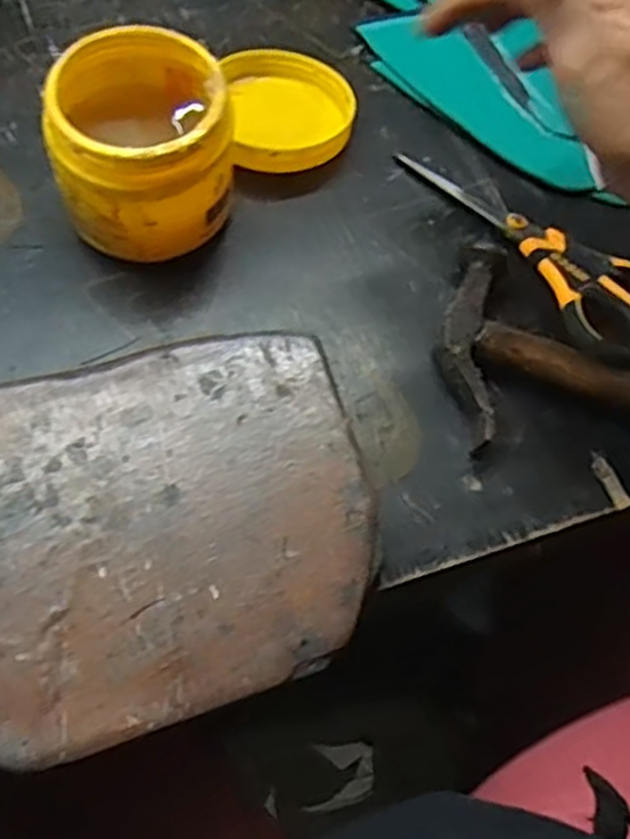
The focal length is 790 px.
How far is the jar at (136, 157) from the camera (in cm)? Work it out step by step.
Endpoints: (136, 25), (136, 262)
Physical span ≈ 12.8 cm
Span in pixels = 262 - 25 = 237 px
Depth = focal length · physical span / span in pixels = 790 · 12.8 / 237 = 42.7 cm
